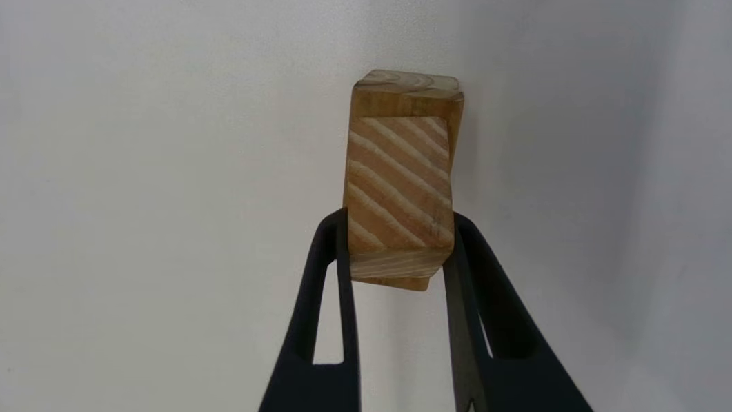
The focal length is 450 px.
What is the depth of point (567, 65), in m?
0.142
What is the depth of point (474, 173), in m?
0.164
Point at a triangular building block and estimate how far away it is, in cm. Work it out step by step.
Location: (400, 190)
Edge pixels: (345, 205), (450, 199)
Apparent size = √((450 − 345)² + (205 − 199)²) = 105 px
Physical size ≈ 2.6 cm
Depth = focal length × physical size / apparent size = 450 × 2.6 / 105 = 11.1 cm
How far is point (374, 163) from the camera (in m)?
0.113
